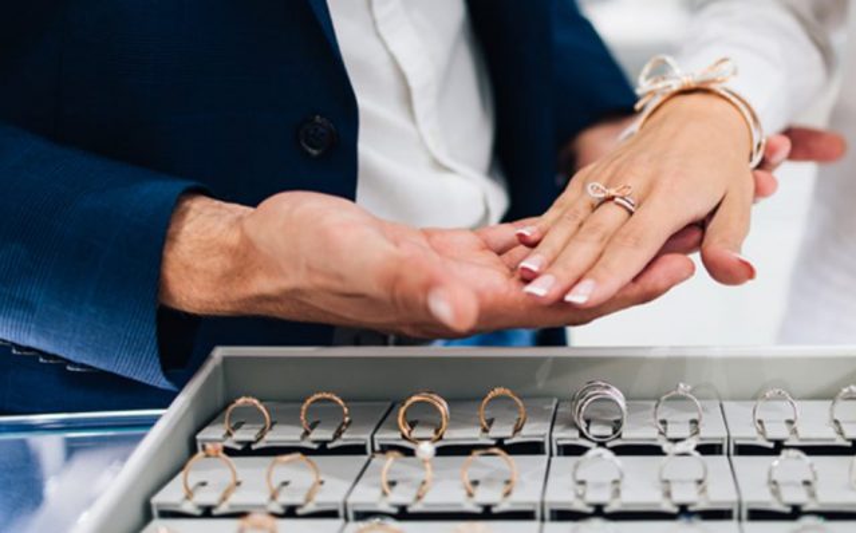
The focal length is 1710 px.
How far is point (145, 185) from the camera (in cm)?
67.3
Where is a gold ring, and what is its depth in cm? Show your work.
Pixel: (209, 455)
Endpoints: (181, 473), (235, 469)
Size in the image = sqrt((235 - 181)^2 + (473 - 469)^2) = 54 px
True size ≈ 1.9 cm
Distance from the camera = focal length * true size / size in the image = 1710 * 1.9 / 54 = 60.2 cm
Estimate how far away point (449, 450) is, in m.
0.619
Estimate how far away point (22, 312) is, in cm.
67.8
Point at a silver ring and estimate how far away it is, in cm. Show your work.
Pixel: (594, 397)
Endpoints: (591, 382), (606, 441)
Size in the image = sqrt((606 - 591)^2 + (441 - 382)^2) = 61 px
True size ≈ 2.2 cm
Distance from the camera = focal length * true size / size in the image = 1710 * 2.2 / 61 = 61.7 cm
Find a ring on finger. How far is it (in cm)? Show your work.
Pixel: (612, 196)
Endpoints: (586, 188), (635, 201)
Size in the image = sqrt((635 - 586)^2 + (201 - 188)^2) = 51 px
True size ≈ 2.2 cm
Distance from the camera = focal length * true size / size in the image = 1710 * 2.2 / 51 = 73.8 cm
